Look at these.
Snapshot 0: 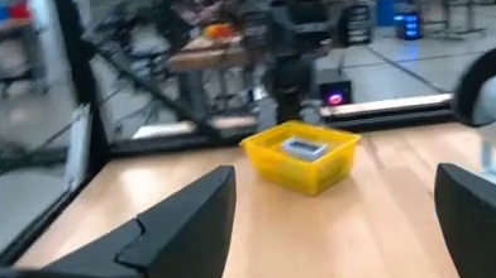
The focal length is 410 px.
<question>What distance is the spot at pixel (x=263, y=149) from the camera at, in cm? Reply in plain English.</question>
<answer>Depth: 61.3 cm.</answer>
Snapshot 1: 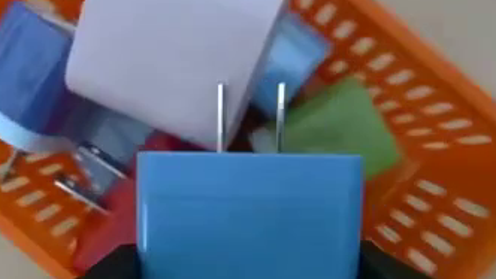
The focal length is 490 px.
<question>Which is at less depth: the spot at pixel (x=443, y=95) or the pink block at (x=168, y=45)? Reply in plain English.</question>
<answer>Looks like the pink block at (x=168, y=45).</answer>
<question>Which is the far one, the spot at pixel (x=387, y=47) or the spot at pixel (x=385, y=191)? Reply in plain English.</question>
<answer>The spot at pixel (x=385, y=191) is further away.</answer>
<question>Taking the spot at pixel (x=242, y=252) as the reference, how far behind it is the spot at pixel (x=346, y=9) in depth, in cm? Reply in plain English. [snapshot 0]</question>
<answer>The spot at pixel (x=346, y=9) is farther by 7.4 cm.</answer>
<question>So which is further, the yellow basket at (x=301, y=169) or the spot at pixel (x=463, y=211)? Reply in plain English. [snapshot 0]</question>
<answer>The yellow basket at (x=301, y=169).</answer>
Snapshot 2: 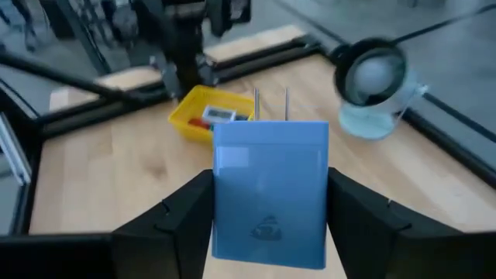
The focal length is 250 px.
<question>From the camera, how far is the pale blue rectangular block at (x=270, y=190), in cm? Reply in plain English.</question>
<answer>Somewhere near 9.1 cm.</answer>
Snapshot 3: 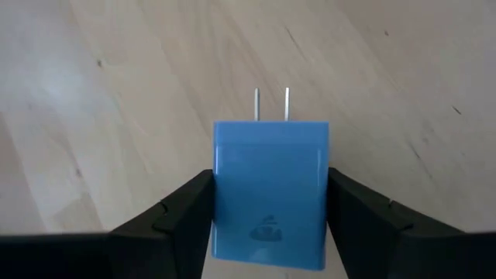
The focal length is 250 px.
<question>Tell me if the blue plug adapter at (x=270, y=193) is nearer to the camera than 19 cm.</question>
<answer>yes</answer>
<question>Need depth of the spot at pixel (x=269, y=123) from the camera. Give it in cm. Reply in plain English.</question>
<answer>It's about 9.2 cm away.</answer>
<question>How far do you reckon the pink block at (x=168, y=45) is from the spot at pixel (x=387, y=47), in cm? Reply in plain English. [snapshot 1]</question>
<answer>Around 5.9 cm.</answer>
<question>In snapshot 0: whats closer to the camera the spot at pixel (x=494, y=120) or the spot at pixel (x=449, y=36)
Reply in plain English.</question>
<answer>The spot at pixel (x=494, y=120) sits closer.</answer>
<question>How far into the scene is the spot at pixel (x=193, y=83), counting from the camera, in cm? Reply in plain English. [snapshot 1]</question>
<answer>It's 11.3 cm away.</answer>
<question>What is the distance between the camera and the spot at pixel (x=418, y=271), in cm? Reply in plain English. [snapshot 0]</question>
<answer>39.7 cm or so.</answer>
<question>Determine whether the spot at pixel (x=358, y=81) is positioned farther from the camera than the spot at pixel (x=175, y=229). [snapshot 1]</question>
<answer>yes</answer>
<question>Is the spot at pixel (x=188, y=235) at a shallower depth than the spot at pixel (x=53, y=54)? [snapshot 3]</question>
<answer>yes</answer>
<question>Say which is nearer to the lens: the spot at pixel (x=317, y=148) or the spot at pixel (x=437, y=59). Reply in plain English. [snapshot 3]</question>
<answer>The spot at pixel (x=317, y=148) is nearer the lens.</answer>
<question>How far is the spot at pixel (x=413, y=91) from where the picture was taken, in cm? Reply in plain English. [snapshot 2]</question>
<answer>I'd say 41.4 cm.</answer>
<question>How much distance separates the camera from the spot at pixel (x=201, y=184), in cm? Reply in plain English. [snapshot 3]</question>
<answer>It's roughly 8.7 cm from the lens.</answer>
